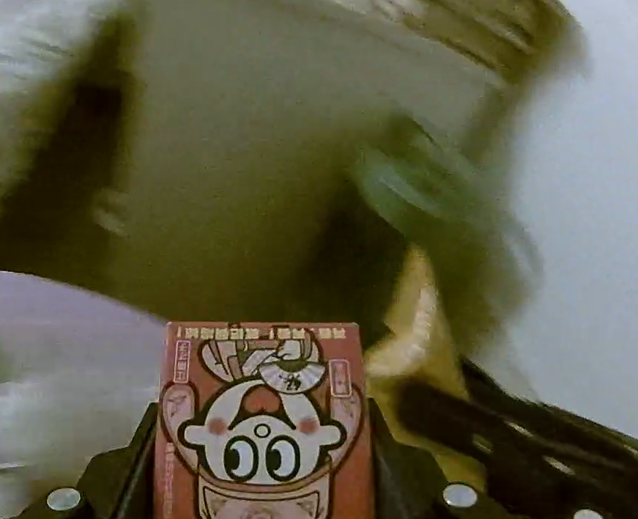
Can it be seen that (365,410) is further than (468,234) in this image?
No

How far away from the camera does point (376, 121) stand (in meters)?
0.71

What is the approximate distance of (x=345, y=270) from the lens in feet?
2.29

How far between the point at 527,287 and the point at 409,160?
26.7 centimetres

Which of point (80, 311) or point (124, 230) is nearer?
point (80, 311)

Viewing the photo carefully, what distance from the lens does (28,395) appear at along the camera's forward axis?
22.6 cm

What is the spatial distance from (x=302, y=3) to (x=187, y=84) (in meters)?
0.21

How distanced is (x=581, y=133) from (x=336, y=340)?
64.5cm

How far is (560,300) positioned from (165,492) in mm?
638

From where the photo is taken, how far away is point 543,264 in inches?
24.79

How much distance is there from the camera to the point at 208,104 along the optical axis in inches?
25.16

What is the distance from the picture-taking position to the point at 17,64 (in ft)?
2.46

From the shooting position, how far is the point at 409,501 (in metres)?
0.08

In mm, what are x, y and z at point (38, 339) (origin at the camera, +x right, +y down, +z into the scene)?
(-188, 52, 258)

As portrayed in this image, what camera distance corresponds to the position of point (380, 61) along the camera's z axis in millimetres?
639

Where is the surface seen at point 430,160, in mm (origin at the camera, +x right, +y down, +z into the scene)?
(162, -143, 627)

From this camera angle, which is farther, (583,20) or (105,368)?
(583,20)

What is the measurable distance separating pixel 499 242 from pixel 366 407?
0.69 meters

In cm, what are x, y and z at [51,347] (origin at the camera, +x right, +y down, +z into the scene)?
(-17.8, 5.6, 25.9)

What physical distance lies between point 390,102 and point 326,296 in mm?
334

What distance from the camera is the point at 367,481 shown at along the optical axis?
3.54 inches

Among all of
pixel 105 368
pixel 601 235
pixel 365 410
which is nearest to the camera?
pixel 365 410

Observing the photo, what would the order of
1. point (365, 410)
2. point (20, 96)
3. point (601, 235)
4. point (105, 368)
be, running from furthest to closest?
1. point (20, 96)
2. point (601, 235)
3. point (105, 368)
4. point (365, 410)
